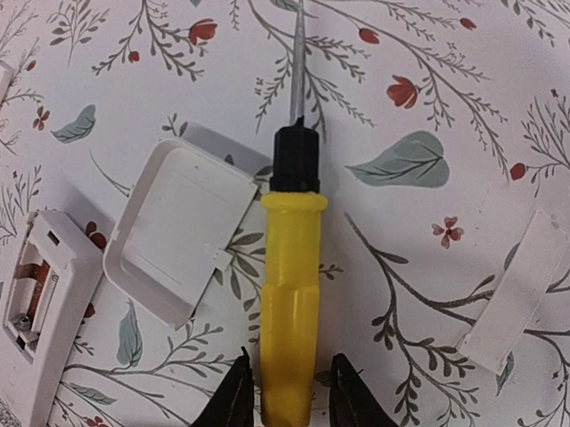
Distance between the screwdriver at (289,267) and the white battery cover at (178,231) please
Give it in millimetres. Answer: about 42 mm
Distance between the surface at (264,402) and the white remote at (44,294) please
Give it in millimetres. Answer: about 94 mm
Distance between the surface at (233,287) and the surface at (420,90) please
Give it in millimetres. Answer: about 93 mm
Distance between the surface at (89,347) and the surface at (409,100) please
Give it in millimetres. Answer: about 160 mm
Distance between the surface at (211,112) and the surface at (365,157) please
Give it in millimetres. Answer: about 54 mm
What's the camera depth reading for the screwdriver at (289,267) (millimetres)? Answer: about 80 mm
